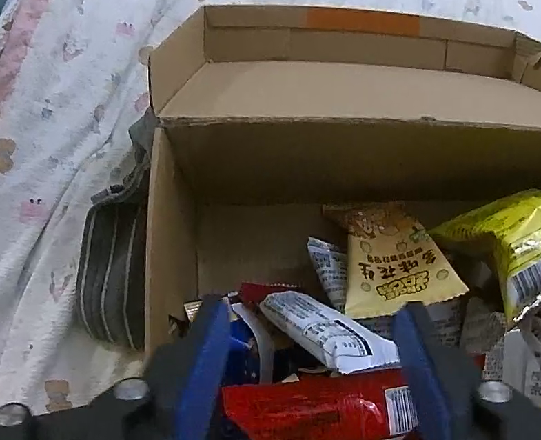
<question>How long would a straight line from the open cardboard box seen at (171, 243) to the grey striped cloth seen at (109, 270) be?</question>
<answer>8.3 cm</answer>
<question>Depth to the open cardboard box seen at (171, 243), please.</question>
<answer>19.8 cm</answer>
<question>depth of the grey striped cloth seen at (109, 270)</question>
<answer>25.6 cm</answer>
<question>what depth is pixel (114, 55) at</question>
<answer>38.0 cm</answer>
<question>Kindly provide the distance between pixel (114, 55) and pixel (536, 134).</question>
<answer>37.3 cm</answer>
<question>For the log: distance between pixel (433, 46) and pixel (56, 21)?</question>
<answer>35.4 cm</answer>
